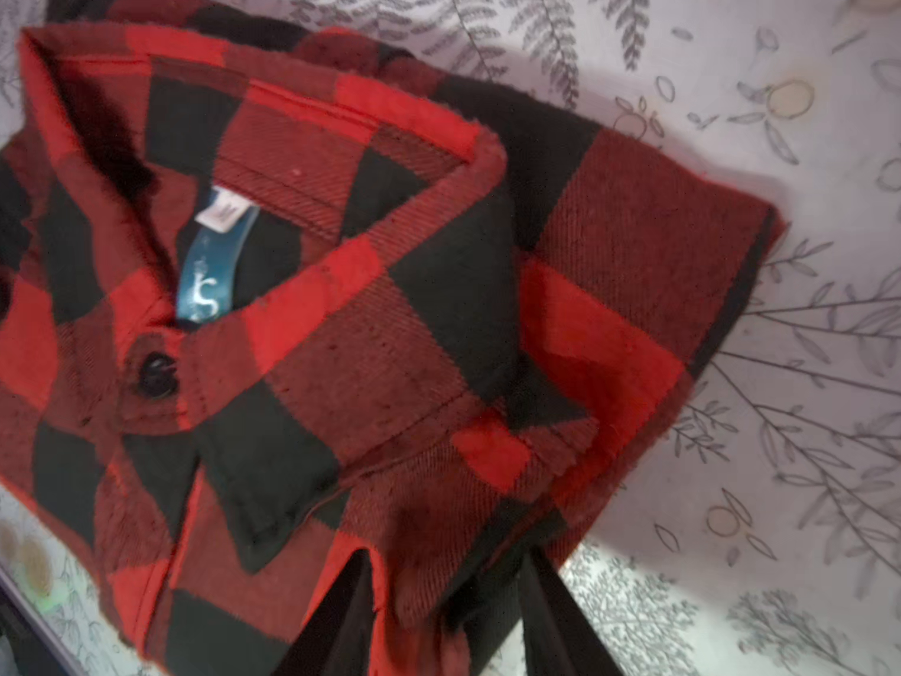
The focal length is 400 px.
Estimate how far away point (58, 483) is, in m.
0.149
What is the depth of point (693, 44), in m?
0.100
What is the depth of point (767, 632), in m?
0.102
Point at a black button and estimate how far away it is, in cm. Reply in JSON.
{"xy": [156, 375], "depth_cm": 11.6}
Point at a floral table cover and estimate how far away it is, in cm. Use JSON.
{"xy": [794, 568], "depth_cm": 9.9}
